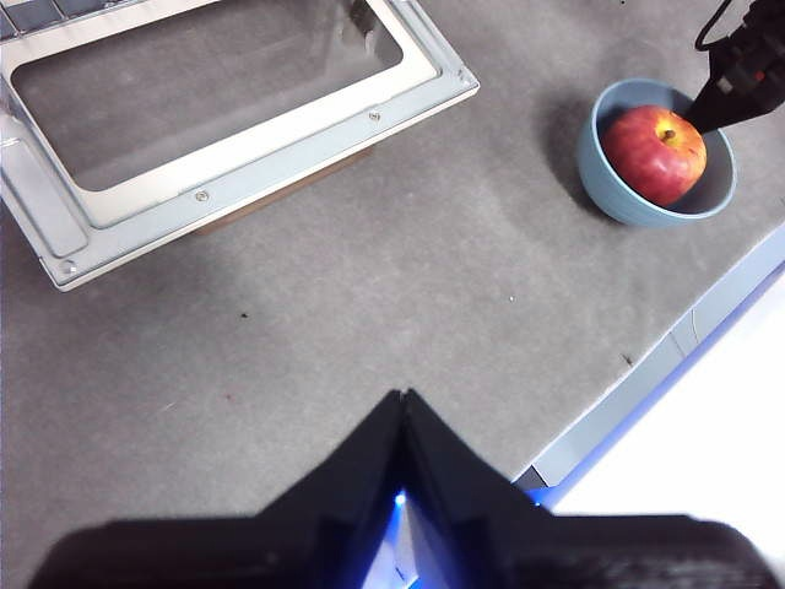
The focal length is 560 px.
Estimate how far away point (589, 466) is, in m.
0.379
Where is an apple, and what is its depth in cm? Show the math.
Position in the image: (653, 147)
Edge pixels: (621, 116), (691, 186)
Span in the image = sqrt((691 - 621)^2 + (186 - 116)^2) = 99 px
True span ≈ 7.3 cm
Distance from the camera = focal length * true span / span in the image = 560 * 7.3 / 99 = 41.3 cm
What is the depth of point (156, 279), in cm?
33.4
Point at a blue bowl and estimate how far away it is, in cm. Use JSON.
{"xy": [608, 190], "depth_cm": 40.3}
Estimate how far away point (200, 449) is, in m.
0.313
